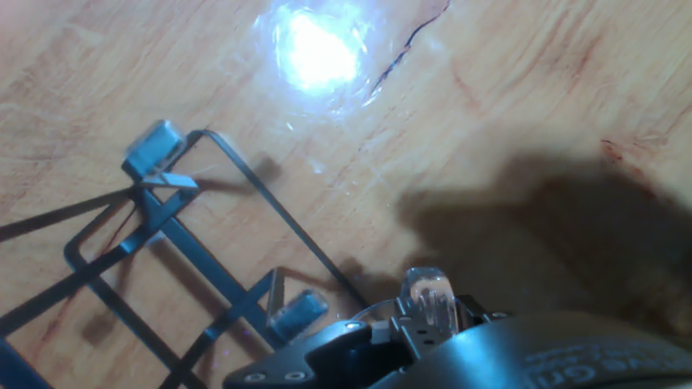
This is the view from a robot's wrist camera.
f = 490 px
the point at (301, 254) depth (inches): 12.6
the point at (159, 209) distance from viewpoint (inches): 12.4
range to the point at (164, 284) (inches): 12.7
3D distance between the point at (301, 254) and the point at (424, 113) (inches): 4.7
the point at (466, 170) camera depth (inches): 12.3
